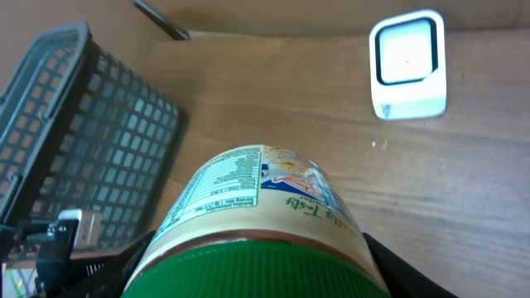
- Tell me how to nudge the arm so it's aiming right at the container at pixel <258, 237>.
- Left by 0.0 inches and up by 1.0 inches
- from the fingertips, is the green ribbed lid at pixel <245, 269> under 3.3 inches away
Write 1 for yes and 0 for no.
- 1
